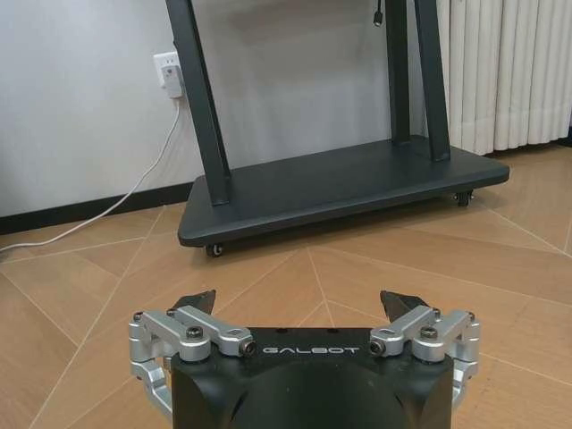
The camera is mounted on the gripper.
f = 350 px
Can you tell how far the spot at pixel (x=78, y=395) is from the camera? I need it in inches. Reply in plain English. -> The spot at pixel (x=78, y=395) lies at roughly 18 inches from the camera.
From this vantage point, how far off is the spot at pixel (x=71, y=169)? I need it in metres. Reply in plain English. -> The depth of the spot at pixel (x=71, y=169) is 1.07 metres.
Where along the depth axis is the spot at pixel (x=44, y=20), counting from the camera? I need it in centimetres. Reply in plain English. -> The estimated depth of the spot at pixel (x=44, y=20) from the camera is 91 centimetres.
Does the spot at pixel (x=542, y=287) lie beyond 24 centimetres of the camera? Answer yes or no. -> Yes.
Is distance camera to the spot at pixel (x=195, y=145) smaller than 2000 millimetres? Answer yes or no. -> Yes.
